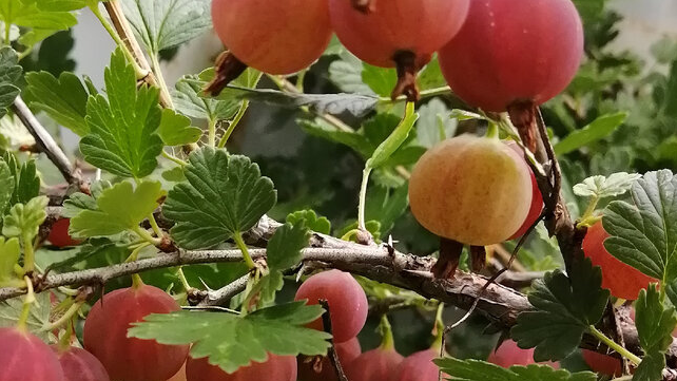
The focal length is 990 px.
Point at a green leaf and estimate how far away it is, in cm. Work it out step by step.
Location: (238, 332)
Endpoints: (130, 330), (324, 336)
Span in the image = sqrt((324 - 130)^2 + (336 - 330)^2) = 194 px
True span: about 2.6 cm
Distance = focal length * true span / span in the image = 990 * 2.6 / 194 = 13.3 cm
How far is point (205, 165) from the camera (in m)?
0.144
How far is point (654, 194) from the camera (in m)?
0.155
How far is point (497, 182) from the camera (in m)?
0.146
